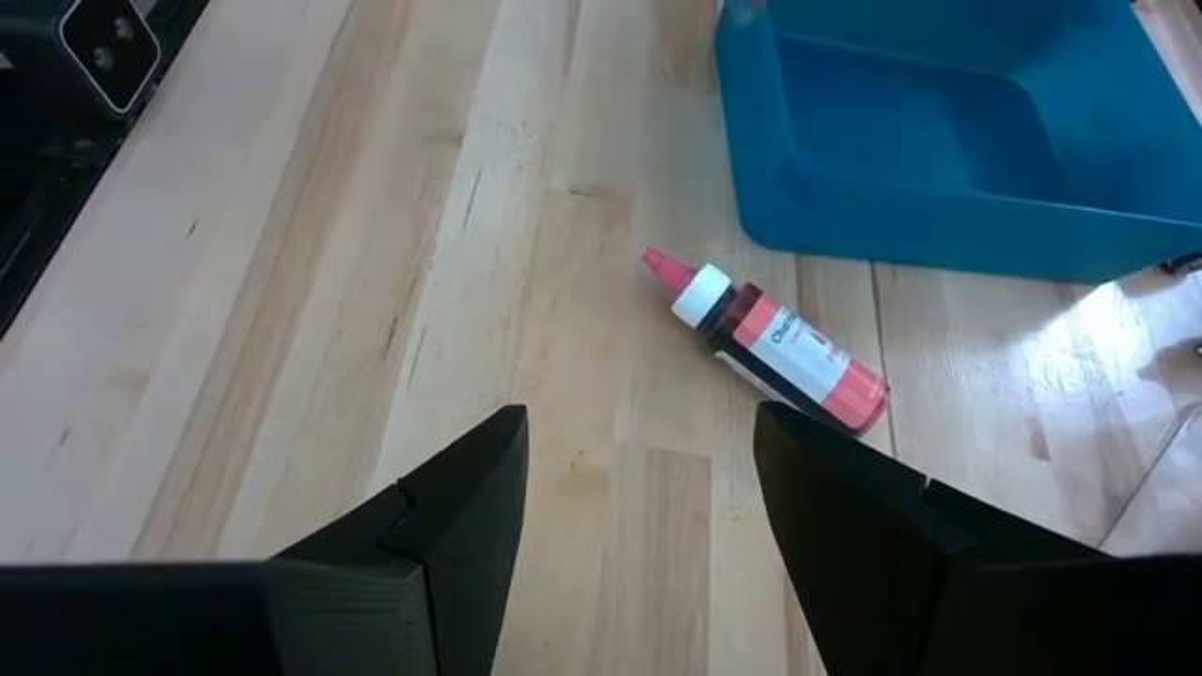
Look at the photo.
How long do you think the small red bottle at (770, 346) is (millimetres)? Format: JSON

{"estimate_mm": 118}

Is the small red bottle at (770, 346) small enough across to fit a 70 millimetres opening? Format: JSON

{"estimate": true}

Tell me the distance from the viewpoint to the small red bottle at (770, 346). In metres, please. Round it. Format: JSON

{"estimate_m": 0.25}

